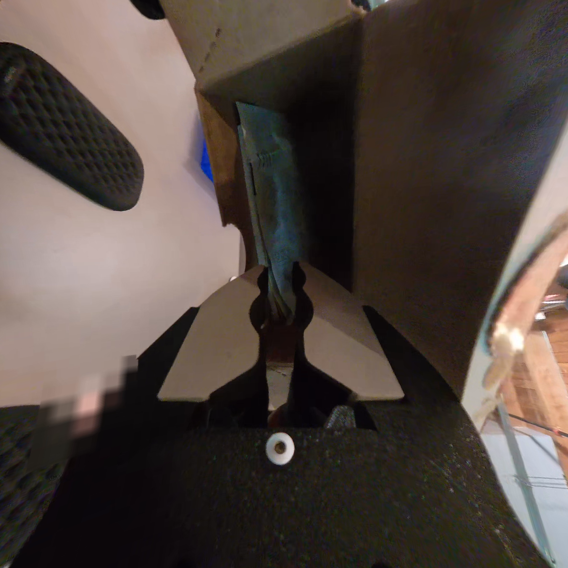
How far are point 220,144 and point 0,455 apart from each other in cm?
31.7

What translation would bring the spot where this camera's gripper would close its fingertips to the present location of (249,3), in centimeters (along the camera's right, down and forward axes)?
(-1.0, -8.0, -6.8)

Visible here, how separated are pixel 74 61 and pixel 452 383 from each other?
0.536 m

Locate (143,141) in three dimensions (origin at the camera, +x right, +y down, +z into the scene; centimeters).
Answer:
(-25.1, -25.4, 42.5)

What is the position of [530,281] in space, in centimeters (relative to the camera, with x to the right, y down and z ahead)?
(6.3, -0.1, 6.1)

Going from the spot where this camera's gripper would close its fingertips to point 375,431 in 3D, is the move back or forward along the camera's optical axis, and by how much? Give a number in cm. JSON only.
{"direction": "back", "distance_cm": 8.8}

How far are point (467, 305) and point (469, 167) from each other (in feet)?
0.125

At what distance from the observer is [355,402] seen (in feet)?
0.205

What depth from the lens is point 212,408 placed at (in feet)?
0.200

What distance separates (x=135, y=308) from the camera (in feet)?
1.213

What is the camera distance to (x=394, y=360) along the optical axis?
0.239ft

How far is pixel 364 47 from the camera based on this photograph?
0.245 feet

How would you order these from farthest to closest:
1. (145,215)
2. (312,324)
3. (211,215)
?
1. (211,215)
2. (145,215)
3. (312,324)

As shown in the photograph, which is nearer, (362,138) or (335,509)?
(335,509)

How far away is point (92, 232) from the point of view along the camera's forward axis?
0.321 meters

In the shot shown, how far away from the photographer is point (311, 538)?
1.53 inches

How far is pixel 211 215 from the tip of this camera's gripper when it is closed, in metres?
0.534

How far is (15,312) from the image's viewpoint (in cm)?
23.9

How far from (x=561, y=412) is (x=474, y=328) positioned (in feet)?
15.562

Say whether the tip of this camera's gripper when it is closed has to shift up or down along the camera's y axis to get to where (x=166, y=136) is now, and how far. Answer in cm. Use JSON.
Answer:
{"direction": "up", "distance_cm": 29.1}

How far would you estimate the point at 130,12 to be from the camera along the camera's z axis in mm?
432

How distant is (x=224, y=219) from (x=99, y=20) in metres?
0.524

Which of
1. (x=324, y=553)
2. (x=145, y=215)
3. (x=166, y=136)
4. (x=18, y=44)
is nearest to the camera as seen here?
(x=324, y=553)

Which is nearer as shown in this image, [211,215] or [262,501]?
[262,501]

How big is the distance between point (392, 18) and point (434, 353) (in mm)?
101

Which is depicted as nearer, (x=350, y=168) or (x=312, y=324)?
(x=312, y=324)

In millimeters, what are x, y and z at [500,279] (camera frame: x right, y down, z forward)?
(56, -1, 62)
